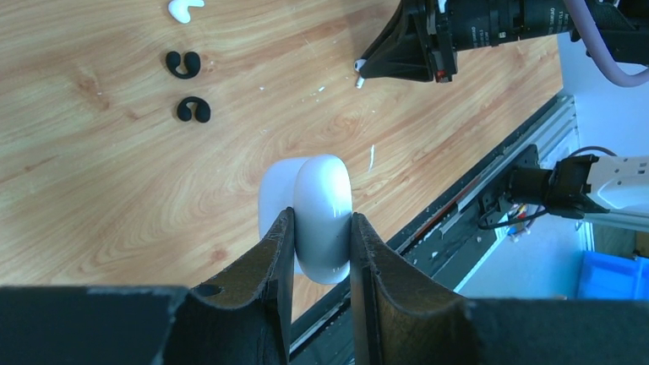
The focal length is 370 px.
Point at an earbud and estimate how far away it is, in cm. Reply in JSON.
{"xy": [193, 62], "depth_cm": 30.0}
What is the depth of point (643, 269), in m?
0.82
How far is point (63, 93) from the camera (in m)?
0.26
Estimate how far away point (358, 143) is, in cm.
42.9
